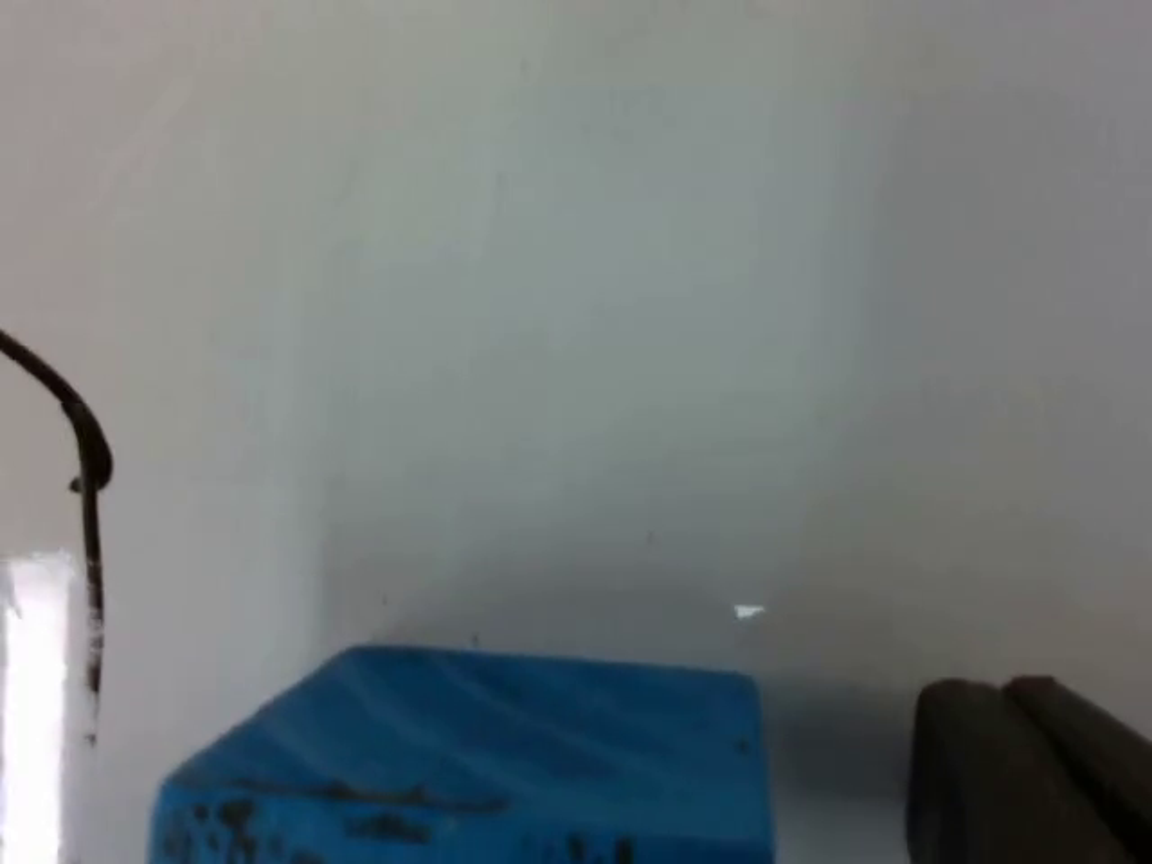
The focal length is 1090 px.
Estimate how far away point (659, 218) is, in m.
0.135
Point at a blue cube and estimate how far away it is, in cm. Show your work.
Location: (488, 765)
Opposite edges: (195, 755), (764, 755)
Apparent size = 764 - 195 = 569 px
True size ~ 5.2 cm
Distance = focal length * true size / apparent size = 1090 * 5.2 / 569 = 10.0 cm
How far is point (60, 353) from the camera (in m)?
0.146
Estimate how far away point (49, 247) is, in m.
0.146
